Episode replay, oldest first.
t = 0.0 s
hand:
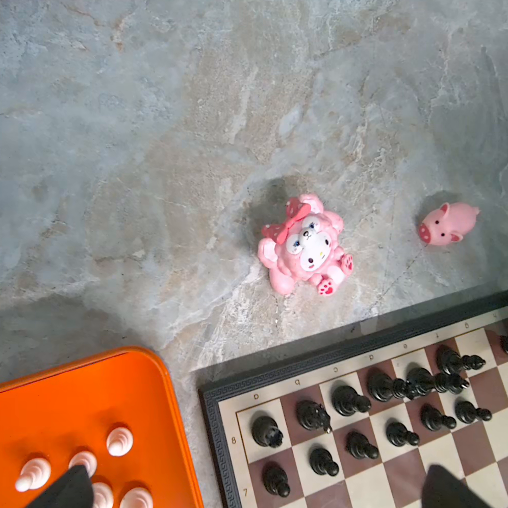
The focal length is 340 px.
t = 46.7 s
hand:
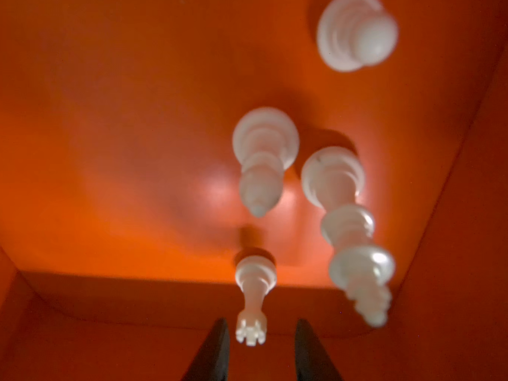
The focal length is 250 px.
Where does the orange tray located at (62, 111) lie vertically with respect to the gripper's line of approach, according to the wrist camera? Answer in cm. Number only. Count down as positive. -7.2
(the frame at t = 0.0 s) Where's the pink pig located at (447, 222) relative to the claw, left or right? right
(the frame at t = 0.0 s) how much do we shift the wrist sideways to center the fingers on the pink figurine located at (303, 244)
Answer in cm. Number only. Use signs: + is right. 3.5
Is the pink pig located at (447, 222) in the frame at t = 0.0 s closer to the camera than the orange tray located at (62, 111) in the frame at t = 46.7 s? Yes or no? No
